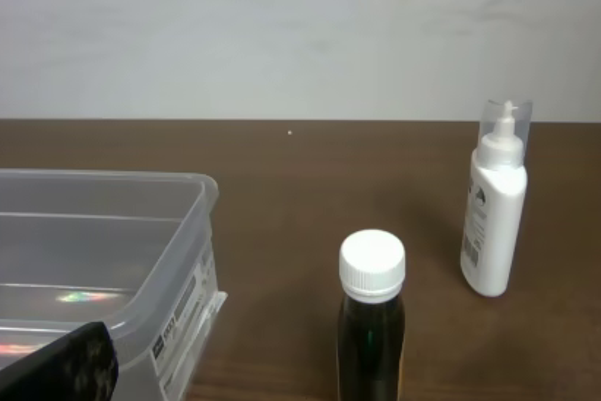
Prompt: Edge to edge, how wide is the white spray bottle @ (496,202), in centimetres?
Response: The white spray bottle @ (496,202): about 3.6 centimetres.

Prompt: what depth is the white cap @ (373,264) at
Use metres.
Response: Somewhere near 0.206 metres.

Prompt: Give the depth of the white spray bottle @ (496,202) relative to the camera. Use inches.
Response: That's 11.7 inches.

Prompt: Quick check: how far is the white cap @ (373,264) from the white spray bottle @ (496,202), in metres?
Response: 0.126 metres

